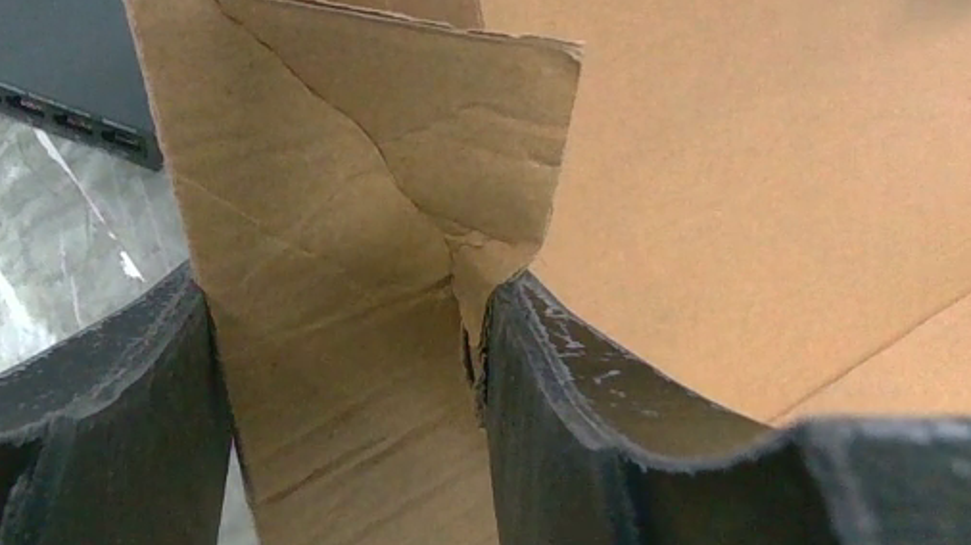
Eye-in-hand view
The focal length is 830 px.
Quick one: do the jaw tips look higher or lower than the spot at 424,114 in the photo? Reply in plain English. The jaw tips are lower in the photo.
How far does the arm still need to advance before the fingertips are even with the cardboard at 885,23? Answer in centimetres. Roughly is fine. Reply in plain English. The forward offset of the cardboard at 885,23 from the gripper's fingertips along the gripper's axis is 12 cm.
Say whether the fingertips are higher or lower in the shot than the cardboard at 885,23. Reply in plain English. The fingertips are lower in the shot.
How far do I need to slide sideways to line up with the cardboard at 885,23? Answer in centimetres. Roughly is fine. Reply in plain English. I need to move sideways to line up with the cardboard at 885,23, and the move is 16 cm to the right.
